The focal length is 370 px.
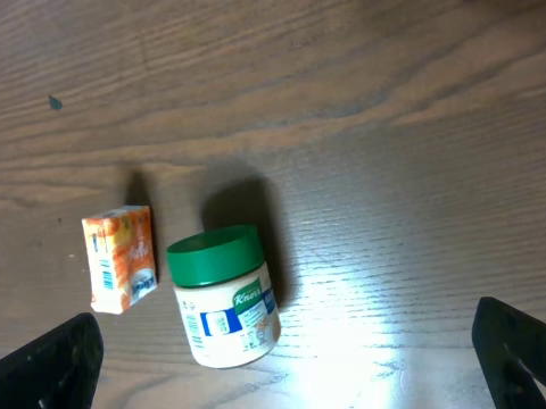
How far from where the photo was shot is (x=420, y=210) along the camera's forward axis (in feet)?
0.812

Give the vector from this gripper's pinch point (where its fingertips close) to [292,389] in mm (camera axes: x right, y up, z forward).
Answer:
(16, -119, 210)

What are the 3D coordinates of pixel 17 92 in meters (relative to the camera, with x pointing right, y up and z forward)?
(-0.226, 0.099, 0.326)

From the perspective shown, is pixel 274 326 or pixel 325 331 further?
pixel 325 331

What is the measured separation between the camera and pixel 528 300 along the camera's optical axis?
0.239 metres

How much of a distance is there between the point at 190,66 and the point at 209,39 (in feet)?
0.080

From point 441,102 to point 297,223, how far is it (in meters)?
0.126

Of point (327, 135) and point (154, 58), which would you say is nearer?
point (327, 135)

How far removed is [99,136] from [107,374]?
0.759ft

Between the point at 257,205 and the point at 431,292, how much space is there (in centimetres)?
13.9

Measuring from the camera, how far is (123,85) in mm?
294

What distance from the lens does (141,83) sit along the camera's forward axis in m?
0.289

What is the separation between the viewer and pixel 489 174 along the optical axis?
0.757 ft

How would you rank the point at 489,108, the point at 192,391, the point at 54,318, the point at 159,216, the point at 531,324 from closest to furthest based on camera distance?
the point at 531,324 < the point at 489,108 < the point at 159,216 < the point at 192,391 < the point at 54,318

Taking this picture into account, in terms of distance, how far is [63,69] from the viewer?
12.10 inches

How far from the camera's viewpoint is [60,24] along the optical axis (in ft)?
0.981

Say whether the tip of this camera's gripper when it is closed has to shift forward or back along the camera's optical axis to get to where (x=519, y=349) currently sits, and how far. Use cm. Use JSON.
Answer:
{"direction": "back", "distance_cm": 1.8}

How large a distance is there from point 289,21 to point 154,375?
32.6cm

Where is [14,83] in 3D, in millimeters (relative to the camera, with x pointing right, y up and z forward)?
(-228, 107, 325)

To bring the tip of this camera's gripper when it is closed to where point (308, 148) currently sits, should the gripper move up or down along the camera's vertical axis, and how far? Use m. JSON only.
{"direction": "up", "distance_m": 0.074}

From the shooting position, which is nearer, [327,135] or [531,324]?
[531,324]

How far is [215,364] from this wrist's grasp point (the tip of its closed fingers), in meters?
0.165

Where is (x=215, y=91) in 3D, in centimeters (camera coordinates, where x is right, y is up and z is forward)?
(-4.2, 8.4, 27.3)

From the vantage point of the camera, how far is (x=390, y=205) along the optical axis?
0.828 ft

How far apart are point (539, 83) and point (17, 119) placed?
0.405m

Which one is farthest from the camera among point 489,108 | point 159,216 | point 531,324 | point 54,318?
point 54,318

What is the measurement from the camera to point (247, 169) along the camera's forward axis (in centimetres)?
27.7
